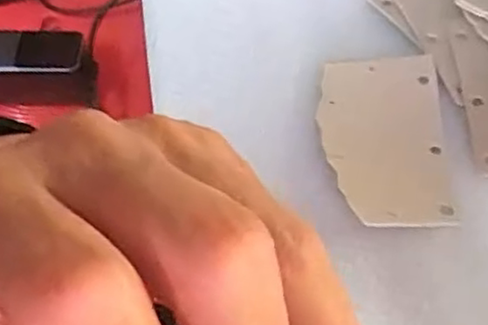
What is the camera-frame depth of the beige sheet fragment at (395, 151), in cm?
30.0
